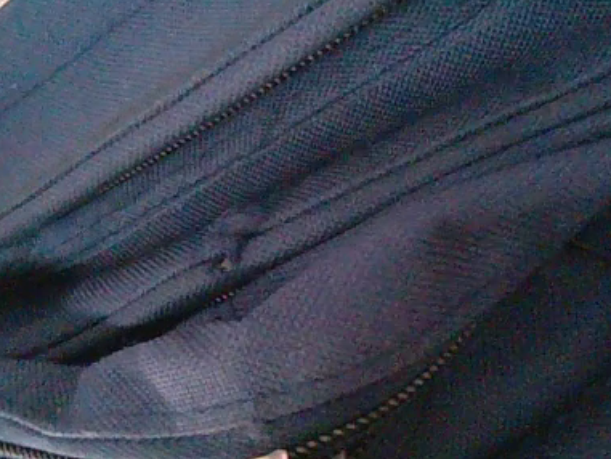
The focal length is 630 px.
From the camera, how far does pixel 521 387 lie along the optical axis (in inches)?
3.73

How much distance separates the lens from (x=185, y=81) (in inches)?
4.08

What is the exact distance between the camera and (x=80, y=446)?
9.3cm

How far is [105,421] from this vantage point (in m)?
0.091

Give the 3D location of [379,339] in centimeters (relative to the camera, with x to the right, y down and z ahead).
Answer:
(1.0, 1.4, 8.1)

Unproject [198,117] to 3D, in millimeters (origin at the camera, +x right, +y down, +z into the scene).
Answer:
(-17, -17, 101)

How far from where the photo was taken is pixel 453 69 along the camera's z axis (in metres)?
0.088

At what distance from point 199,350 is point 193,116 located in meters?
0.037

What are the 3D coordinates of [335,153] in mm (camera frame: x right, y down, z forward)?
(5, -11, 96)

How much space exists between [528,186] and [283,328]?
0.125 ft

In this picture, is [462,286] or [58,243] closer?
[462,286]

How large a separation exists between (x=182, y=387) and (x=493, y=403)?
0.047m

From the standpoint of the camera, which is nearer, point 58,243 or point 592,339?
point 592,339

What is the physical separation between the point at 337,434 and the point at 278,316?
1.8 cm

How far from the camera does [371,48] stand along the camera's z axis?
9.0 cm

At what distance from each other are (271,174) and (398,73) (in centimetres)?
2.4

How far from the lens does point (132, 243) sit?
110 millimetres

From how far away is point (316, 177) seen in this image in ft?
0.322

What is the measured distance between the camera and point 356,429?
0.271 feet
